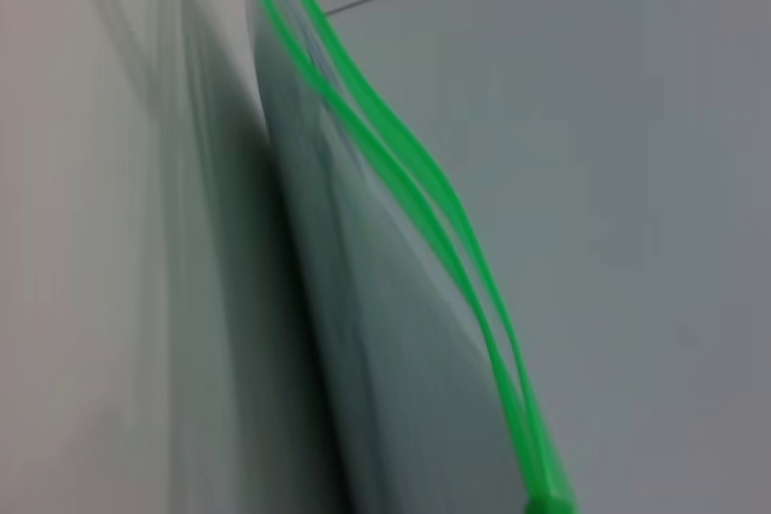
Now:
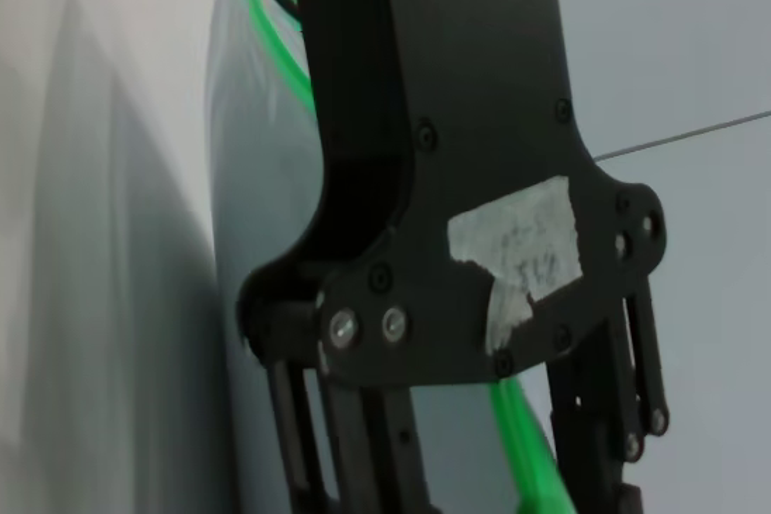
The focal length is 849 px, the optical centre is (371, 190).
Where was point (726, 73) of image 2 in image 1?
out of view
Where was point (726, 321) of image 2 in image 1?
[763, 59]
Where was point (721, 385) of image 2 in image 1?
[756, 121]
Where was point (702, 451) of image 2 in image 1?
[737, 185]
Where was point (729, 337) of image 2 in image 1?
[766, 74]
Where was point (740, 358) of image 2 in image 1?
out of view
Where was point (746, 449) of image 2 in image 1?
out of view
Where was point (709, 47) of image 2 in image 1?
out of view
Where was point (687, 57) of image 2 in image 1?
out of view
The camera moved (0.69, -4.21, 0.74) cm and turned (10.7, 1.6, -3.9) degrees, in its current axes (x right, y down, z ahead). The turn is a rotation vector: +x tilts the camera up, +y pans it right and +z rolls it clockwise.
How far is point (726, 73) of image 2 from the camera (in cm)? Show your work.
In image 1: out of view, so can't triangulate
Estimated depth ≈ 55.2 cm
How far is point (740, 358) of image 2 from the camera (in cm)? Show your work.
In image 1: out of view, so can't triangulate
Estimated depth ≈ 48.5 cm
